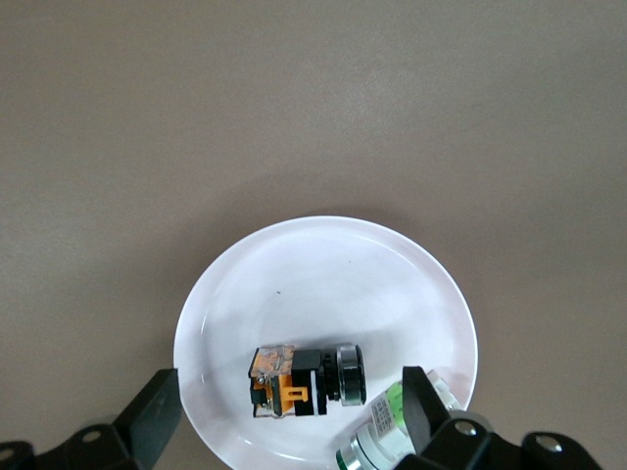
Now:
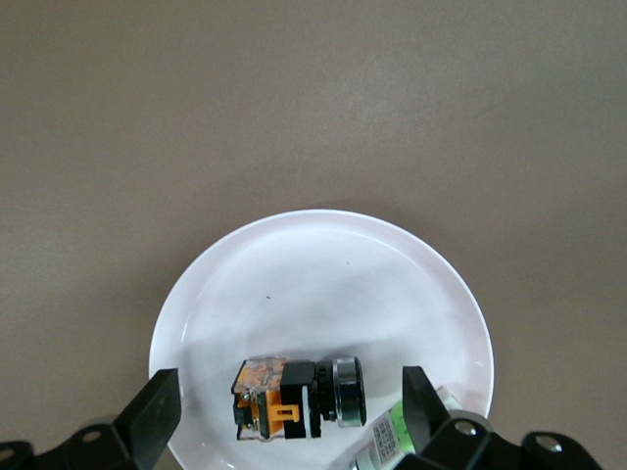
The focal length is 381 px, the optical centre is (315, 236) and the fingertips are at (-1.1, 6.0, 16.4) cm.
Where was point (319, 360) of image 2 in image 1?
[324, 348]
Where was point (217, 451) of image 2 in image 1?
[235, 428]
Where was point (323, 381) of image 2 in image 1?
[329, 366]
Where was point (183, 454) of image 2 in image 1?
[204, 430]
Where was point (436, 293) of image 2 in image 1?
[429, 289]
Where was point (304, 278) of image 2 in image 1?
[310, 275]
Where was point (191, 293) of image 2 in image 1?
[210, 290]
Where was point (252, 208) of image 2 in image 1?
[264, 212]
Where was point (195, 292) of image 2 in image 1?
[213, 289]
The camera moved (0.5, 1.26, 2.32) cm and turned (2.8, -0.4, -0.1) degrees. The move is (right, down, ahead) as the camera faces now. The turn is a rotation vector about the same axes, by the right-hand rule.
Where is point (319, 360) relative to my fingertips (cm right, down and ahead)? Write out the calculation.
Match in image 1: (324, 348)
Lens distortion: small
Without the rotation = (324, 348) rotated by (-2.8, 0.4, 0.1) degrees = (327, 369)
Shift in y = 369 - 360 = 9 px, too small to triangulate
Estimated depth: about 21.9 cm
Right of the camera = (x - centre x) * depth / focal length = (319 - 315) * 21.9 / 381 = 0.2 cm
Down from the camera = (y - centre y) * depth / focal length = (360 - 236) * 21.9 / 381 = 7.1 cm
From the fingertips = (right, down, depth) - fingertips = (0.2, 7.1, 21.9) - (-1.1, 6.0, 16.4) = (1.3, 1.1, 5.5) cm
Is that point where the fingertips would close? no
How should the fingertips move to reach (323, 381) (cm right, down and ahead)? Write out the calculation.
Match in image 1: (329, 366)
Lens distortion: small
Without the rotation = (329, 366) rotated by (-2.8, 0.4, 0.1) degrees = (332, 387)
Shift in x = 332 - 323 = 9 px, too small to triangulate
Estimated depth: about 19.7 cm
Right of the camera = (x - centre x) * depth / focal length = (323 - 315) * 19.7 / 381 = 0.4 cm
Down from the camera = (y - centre y) * depth / focal length = (381 - 236) * 19.7 / 381 = 7.5 cm
From the fingertips = (right, down, depth) - fingertips = (0.4, 7.5, 19.7) - (-1.1, 6.0, 16.4) = (1.5, 1.5, 3.3) cm
Is that point where the fingertips would close? no
